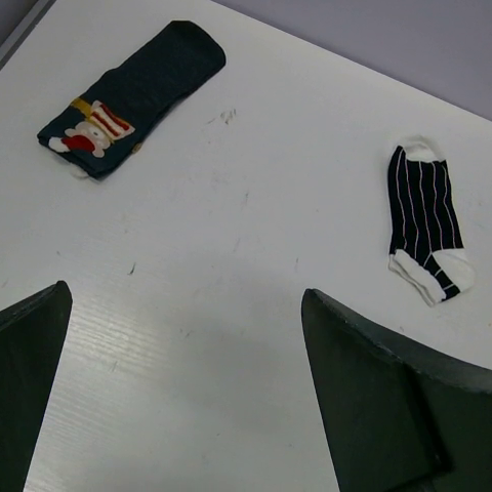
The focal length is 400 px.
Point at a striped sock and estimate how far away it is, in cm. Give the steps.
Location: (426, 251)
Endpoints: (399, 145), (440, 301)
Size in pixels = sqrt((440 - 399)^2 + (301 - 145)^2) = 161 px
True size: about 18.7 cm
Distance from the camera = focal length * true size / size in pixels = 400 * 18.7 / 161 = 46.5 cm
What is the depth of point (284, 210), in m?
0.431
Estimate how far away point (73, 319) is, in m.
0.352
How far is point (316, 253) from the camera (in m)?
0.419
